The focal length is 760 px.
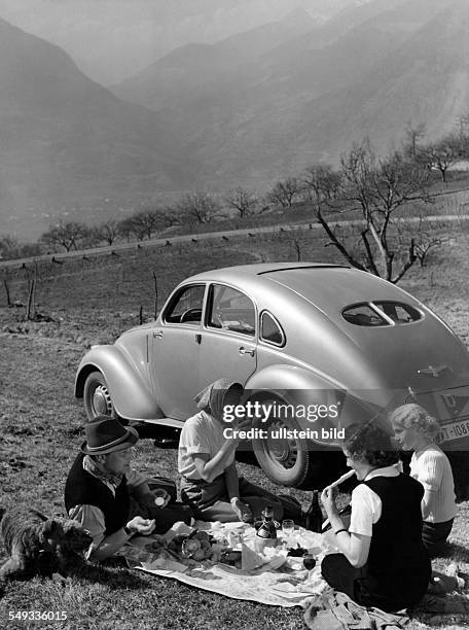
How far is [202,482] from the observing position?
5.94 m

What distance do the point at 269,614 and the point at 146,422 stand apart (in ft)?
13.9

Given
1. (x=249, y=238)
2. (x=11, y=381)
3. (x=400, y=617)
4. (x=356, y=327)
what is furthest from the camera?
(x=249, y=238)

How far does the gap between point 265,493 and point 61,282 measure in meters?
40.2

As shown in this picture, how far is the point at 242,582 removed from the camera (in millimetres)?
4859

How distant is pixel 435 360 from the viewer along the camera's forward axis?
6.70 meters

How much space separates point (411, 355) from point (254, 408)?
1.46 m

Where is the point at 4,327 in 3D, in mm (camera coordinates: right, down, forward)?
(-5880, 329, 19422)

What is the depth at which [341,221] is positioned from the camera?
54594 mm

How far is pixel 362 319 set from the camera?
22.6ft

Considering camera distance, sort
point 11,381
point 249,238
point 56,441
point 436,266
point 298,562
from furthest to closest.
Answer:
point 249,238 → point 436,266 → point 11,381 → point 56,441 → point 298,562

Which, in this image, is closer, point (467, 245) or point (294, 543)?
point (294, 543)

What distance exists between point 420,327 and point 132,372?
324 cm

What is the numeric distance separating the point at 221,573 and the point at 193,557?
0.91ft

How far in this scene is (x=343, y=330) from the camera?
6.58m

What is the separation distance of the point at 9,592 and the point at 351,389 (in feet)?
10.1

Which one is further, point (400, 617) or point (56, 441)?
point (56, 441)

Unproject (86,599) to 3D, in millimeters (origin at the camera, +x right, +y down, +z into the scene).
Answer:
(-894, 1722, 4598)

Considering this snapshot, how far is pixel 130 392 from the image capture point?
8312mm

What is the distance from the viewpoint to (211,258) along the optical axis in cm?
4656

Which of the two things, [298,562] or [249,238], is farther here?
[249,238]

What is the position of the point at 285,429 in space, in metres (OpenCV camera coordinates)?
(0.45, 1.02, 6.75)

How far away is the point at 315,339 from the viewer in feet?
21.6
